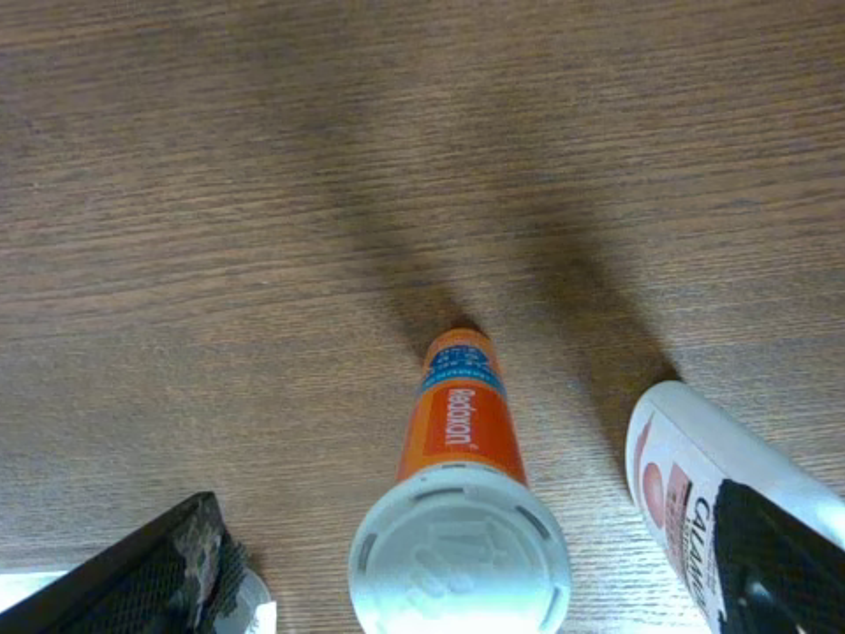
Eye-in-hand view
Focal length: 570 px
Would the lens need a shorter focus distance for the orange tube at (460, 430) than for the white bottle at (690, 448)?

yes

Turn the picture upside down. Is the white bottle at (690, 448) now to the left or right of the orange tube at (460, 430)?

left

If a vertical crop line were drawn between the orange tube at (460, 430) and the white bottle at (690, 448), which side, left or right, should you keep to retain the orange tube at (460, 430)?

left

